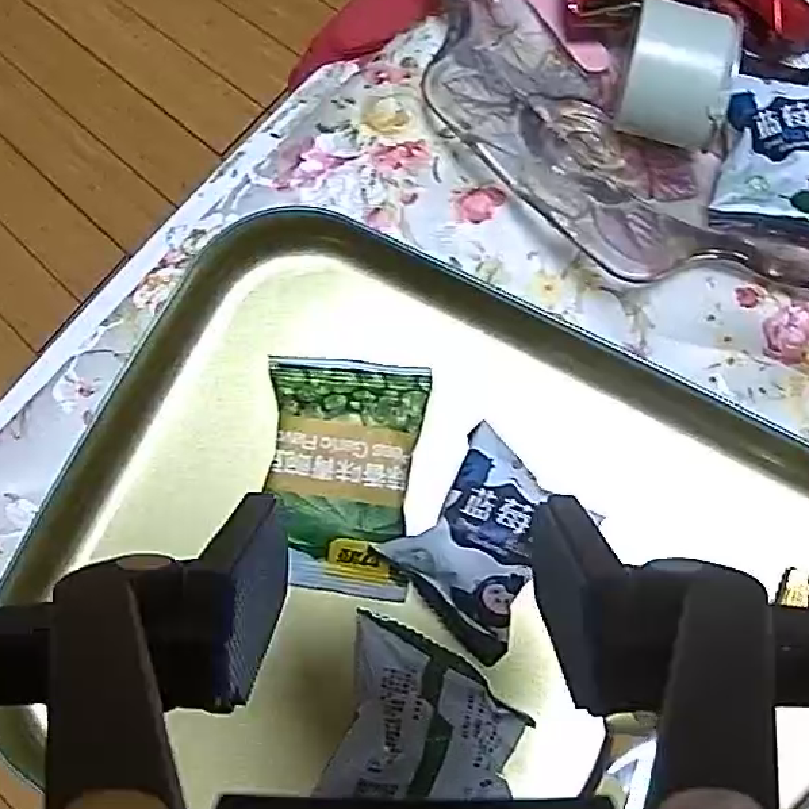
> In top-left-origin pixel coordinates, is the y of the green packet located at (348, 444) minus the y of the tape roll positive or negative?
Positive
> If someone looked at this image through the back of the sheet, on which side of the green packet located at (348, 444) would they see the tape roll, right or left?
Left
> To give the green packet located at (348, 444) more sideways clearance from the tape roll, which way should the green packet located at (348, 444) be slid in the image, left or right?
Left
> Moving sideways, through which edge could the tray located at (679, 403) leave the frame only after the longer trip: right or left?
Left
